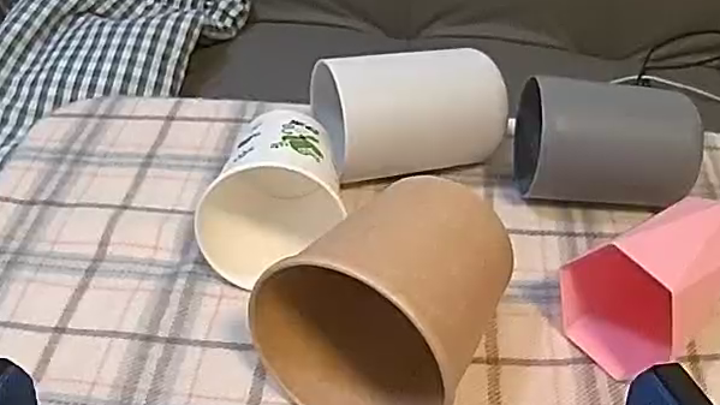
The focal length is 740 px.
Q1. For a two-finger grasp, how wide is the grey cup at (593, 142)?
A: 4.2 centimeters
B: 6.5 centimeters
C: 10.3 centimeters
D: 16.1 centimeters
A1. B

